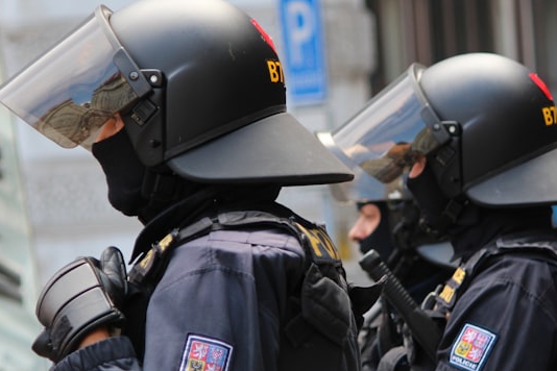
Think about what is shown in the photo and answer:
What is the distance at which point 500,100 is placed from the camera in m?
8.26

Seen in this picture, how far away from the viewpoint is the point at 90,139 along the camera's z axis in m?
5.68

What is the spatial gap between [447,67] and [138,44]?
3189 mm

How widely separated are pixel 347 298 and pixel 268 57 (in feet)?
1.86

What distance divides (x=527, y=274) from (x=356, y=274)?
44.1 feet

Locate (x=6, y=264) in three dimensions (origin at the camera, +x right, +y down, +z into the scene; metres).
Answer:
(-1.04, 0.30, 12.64)

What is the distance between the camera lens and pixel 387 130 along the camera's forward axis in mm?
8686

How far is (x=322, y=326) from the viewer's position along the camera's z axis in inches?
202

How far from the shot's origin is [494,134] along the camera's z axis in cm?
821

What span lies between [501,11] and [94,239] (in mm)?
3830

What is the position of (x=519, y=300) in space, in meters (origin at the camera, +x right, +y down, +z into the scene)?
(0.54, 0.26, 7.33)

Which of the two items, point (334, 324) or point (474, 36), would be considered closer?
point (334, 324)

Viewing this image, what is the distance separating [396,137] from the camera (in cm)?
859

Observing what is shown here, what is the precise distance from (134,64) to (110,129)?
152mm

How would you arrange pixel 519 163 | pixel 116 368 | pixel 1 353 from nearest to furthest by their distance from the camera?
pixel 116 368 < pixel 519 163 < pixel 1 353

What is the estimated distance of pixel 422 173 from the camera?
840 cm

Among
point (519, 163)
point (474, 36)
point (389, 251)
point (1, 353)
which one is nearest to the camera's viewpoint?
point (519, 163)

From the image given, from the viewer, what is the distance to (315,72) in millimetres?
16829

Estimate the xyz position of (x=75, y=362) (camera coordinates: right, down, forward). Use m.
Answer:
(-0.31, 0.27, 4.99)

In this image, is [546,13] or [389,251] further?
[546,13]

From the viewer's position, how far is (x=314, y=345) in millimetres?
5194

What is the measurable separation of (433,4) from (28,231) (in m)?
11.4
